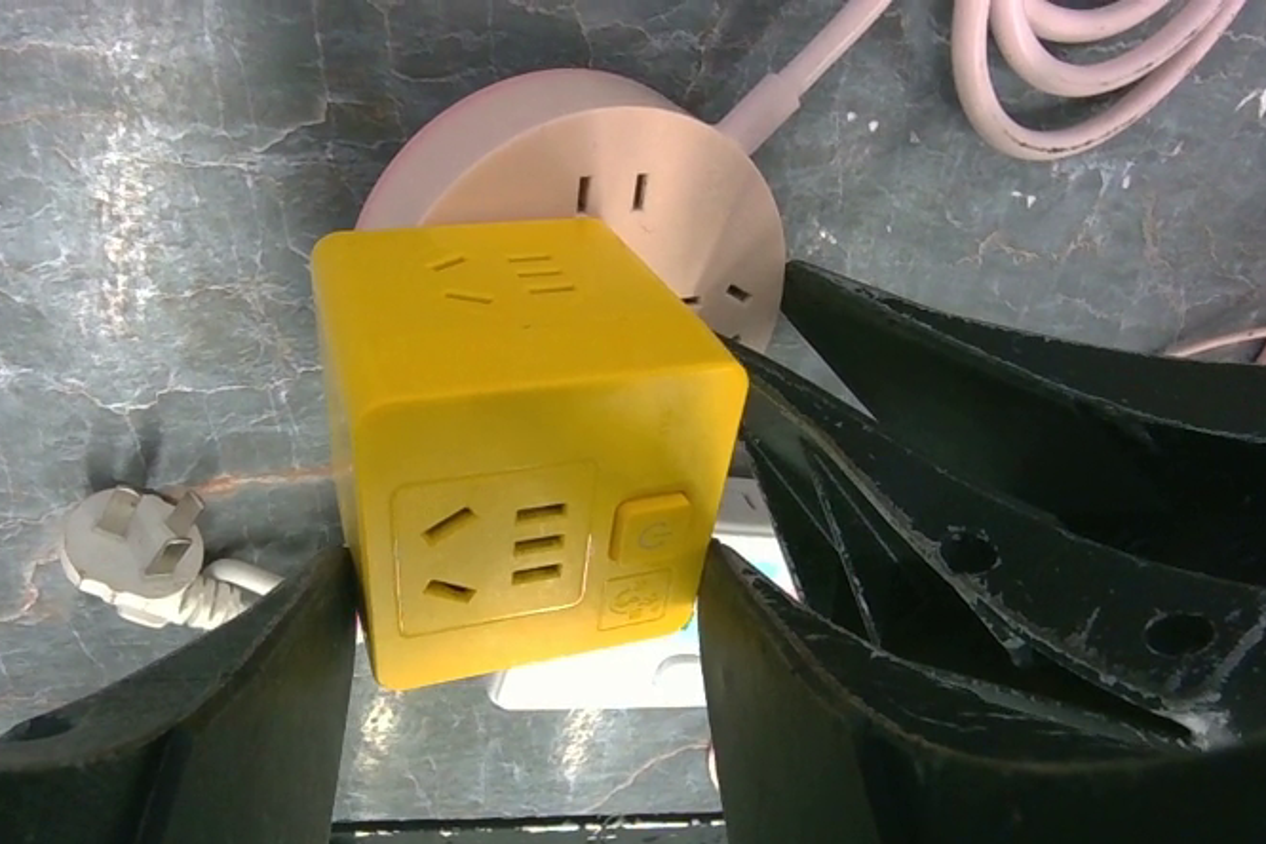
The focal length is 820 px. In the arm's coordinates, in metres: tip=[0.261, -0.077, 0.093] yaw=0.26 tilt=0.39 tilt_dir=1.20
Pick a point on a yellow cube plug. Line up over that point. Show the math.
Yellow cube plug: at (535, 388)
Where the gripper would land: (528, 561)
Offset right in the image ≈ -0.002 m
Offset up in the image ≈ 0.045 m
Image right, in the arm's axes = (cos(yaw), sin(yaw)) = (cos(0.26), sin(0.26)) = (0.966, 0.257)
Image up, in the arm's axes = (-sin(yaw), cos(yaw)) = (-0.257, 0.966)
Move = offset right * image right + offset up * image up = -0.002 * (0.966, 0.257) + 0.045 * (-0.257, 0.966) = (-0.013, 0.043) m
New position = tip + move = (0.261, -0.077) + (-0.013, 0.043) = (0.248, -0.034) m
Length of the move = sqrt((-0.013)^2 + 0.043^2) = 0.045 m
Lined up before moving (within 0.02 m)? 0.045 >= 0.02, so no
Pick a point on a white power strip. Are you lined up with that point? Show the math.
White power strip: at (635, 675)
Where the gripper would land: (528, 561)
Offset right in the image ≈ 0.048 m
Offset up in the image ≈ -0.104 m
Image right, in the arm's axes = (cos(yaw), sin(yaw)) = (cos(0.26), sin(0.26)) = (0.966, 0.257)
Image up, in the arm's axes = (-sin(yaw), cos(yaw)) = (-0.257, 0.966)
Move = offset right * image right + offset up * image up = 0.048 * (0.966, 0.257) + (-0.104) * (-0.257, 0.966) = (0.073, -0.088) m
New position = tip + move = (0.261, -0.077) + (0.073, -0.088) = (0.334, -0.165) m
Length of the move = sqrt(0.073^2 + (-0.088)^2) = 0.114 m
Lined up (within 0.02 m)? 0.114 >= 0.02, so no
